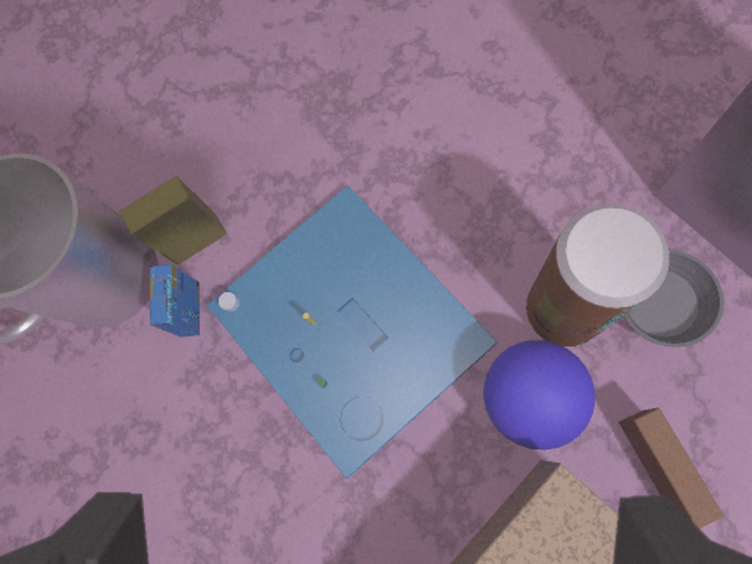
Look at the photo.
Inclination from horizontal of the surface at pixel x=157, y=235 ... 90°
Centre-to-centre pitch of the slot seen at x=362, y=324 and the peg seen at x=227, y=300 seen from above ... 97 mm
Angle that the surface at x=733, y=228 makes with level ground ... 90°
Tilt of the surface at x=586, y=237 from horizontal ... 0°
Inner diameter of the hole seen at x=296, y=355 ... 10 mm
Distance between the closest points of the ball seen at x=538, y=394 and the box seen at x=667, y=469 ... 24 mm
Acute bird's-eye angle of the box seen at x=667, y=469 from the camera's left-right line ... 65°
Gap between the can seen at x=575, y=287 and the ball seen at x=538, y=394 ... 5 mm
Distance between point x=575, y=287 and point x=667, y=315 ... 152 mm
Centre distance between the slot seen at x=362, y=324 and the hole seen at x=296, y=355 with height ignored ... 50 mm
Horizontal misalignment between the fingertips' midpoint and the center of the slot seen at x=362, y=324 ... 109 mm
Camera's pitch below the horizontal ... 74°
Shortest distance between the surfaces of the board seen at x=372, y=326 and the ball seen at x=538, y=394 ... 15 mm
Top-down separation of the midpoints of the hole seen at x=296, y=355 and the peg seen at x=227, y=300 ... 63 mm
